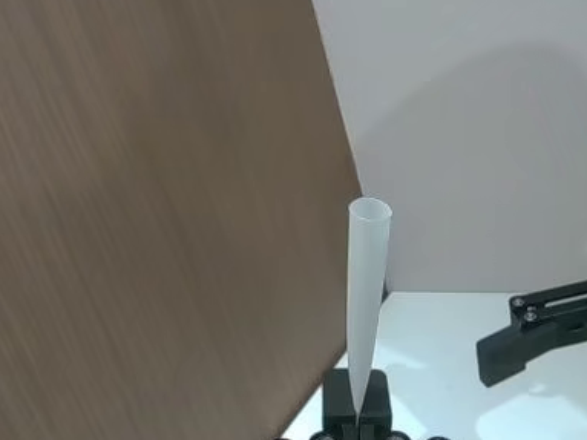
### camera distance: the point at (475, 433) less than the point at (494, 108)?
Yes

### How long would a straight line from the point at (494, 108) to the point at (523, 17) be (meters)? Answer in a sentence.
The 3D distance between the point at (494, 108) and the point at (523, 17) comes to 0.085 meters.

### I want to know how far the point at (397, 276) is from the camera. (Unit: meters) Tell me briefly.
The depth of the point at (397, 276) is 0.714 meters.

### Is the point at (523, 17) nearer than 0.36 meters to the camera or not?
No

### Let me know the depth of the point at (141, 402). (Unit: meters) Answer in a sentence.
Relative to the camera, the point at (141, 402) sits at a depth of 0.422 meters.

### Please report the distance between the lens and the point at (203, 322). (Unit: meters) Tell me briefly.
The camera depth at the point at (203, 322) is 0.475 meters.

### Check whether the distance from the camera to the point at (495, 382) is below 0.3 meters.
Yes

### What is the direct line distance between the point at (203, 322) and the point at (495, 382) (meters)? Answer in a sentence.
The segment joining the point at (203, 322) and the point at (495, 382) has a length of 0.291 meters.

